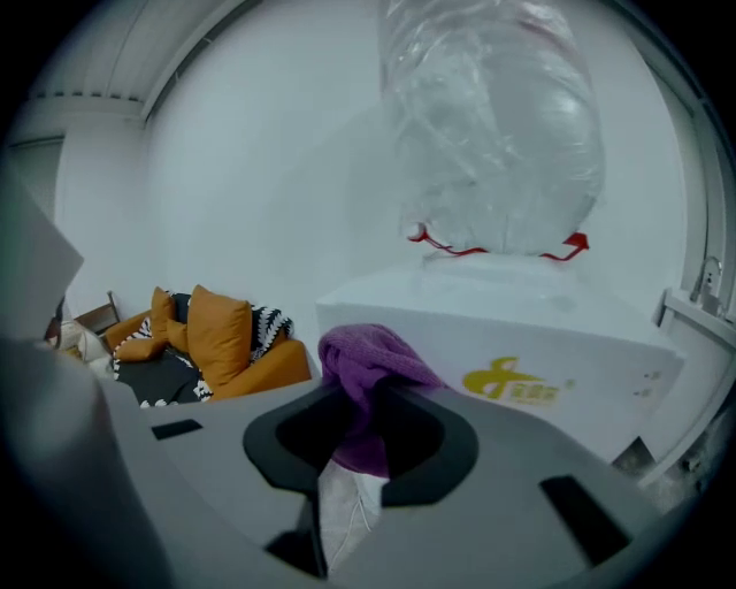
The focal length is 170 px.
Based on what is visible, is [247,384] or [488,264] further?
[247,384]

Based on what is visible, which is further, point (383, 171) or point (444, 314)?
point (383, 171)

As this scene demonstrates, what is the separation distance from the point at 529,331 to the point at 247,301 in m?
0.626

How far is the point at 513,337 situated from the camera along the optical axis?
0.258ft

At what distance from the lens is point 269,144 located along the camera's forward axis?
0.436m

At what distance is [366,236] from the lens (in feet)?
1.484

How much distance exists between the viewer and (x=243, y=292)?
2.141 feet

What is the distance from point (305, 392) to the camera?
0.075 meters

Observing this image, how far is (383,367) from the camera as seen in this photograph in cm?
9.3

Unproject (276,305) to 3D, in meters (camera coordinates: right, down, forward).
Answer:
(-0.357, 0.053, 0.617)

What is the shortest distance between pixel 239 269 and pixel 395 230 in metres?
0.638

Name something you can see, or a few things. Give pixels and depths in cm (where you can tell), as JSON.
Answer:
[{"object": "cloth", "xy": [362, 374], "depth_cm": 9.4}, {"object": "bottle", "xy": [495, 125]}]

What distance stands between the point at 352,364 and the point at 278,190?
1.975 ft

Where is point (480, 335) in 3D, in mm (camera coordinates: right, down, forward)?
(64, 25, 89)

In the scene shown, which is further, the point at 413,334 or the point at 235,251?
the point at 235,251

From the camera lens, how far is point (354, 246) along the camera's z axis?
0.470 meters

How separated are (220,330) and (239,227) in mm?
394

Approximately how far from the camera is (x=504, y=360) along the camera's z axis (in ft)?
0.271
